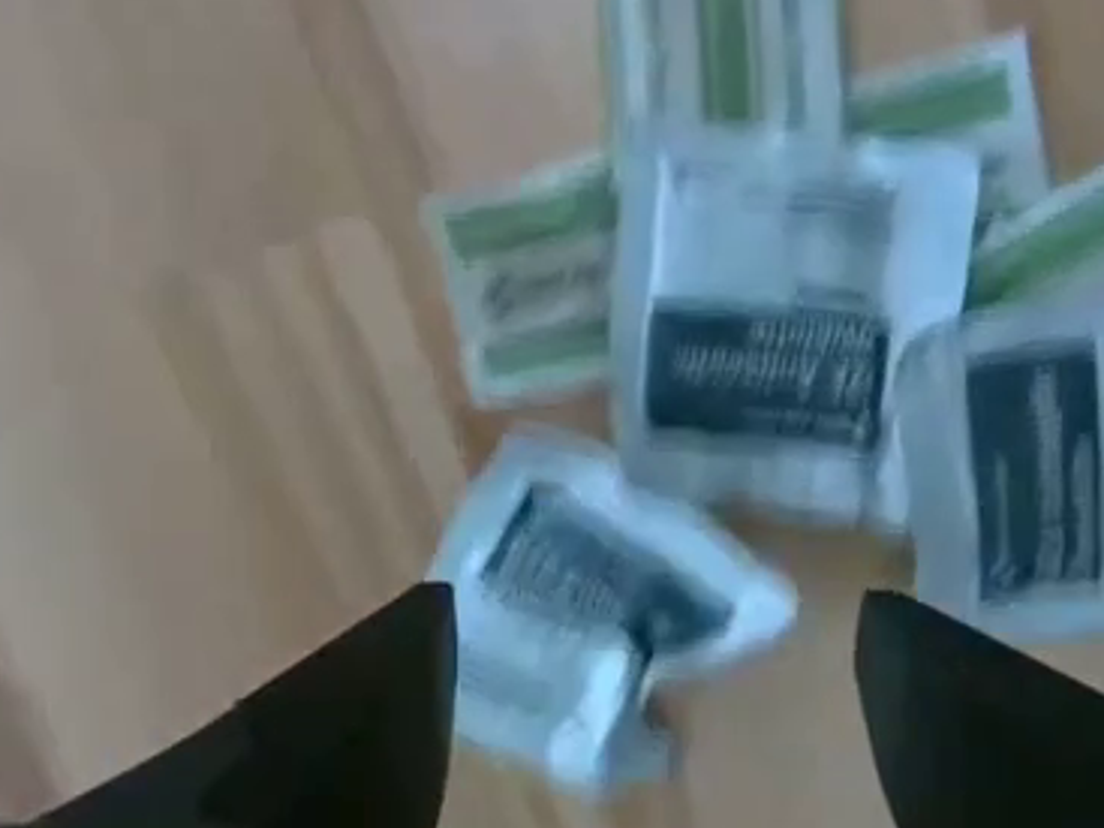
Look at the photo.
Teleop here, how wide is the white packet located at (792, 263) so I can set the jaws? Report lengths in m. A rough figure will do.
0.04 metres

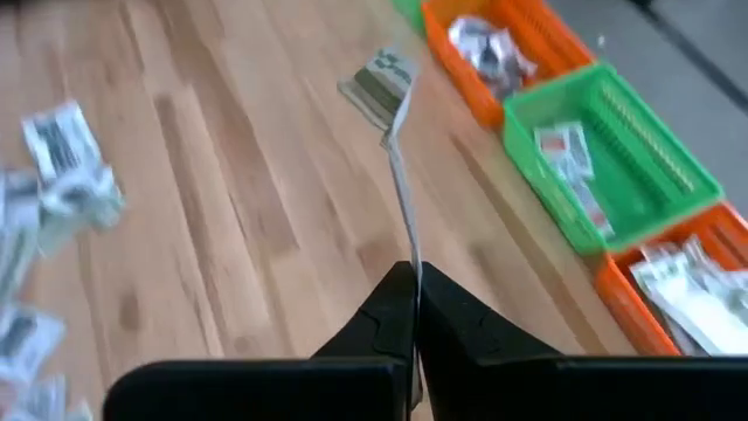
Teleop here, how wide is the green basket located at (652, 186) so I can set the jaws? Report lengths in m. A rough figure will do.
0.12 metres

